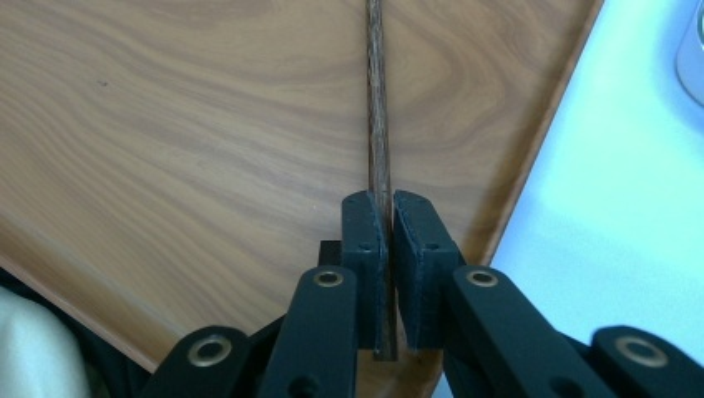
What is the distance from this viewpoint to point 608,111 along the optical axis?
0.458 ft

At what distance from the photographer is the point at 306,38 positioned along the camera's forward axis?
15.2 cm

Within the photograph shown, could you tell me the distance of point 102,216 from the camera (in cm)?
13.0

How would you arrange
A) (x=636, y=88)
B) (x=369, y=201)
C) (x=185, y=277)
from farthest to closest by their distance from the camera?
1. (x=636, y=88)
2. (x=185, y=277)
3. (x=369, y=201)

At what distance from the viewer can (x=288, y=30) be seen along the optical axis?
0.154 metres

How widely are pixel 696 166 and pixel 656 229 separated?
31mm

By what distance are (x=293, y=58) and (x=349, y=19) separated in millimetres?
31

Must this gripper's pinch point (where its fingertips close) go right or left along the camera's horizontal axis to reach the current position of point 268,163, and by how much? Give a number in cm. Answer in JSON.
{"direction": "left", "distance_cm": 4.0}

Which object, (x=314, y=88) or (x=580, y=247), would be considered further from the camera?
(x=314, y=88)

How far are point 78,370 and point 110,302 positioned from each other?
0.022 meters

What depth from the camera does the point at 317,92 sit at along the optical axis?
14.3cm

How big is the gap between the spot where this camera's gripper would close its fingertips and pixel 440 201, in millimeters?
28

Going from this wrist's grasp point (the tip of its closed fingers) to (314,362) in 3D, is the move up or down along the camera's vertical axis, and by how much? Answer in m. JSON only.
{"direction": "down", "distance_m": 0.017}

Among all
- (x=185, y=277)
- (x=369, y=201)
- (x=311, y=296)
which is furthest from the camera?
(x=185, y=277)

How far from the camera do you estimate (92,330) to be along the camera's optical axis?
0.116 meters

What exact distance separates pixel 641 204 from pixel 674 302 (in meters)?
0.034

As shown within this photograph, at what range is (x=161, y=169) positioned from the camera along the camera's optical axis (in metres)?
0.135

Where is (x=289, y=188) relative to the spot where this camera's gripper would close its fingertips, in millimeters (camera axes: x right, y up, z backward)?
(-31, 10, -18)

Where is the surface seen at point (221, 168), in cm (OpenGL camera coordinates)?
(-4.8, 1.1, -13.4)

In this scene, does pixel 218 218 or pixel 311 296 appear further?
pixel 218 218

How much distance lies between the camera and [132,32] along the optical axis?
15.7cm

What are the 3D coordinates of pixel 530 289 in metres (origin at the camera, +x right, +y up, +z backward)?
(0.060, -0.030, -0.120)

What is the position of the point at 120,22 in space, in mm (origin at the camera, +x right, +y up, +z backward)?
(-103, 79, -159)

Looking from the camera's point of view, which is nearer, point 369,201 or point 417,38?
point 369,201

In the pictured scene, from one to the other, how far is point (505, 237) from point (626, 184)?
0.164 ft

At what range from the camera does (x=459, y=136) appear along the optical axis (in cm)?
13.5

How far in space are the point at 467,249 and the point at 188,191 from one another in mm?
101
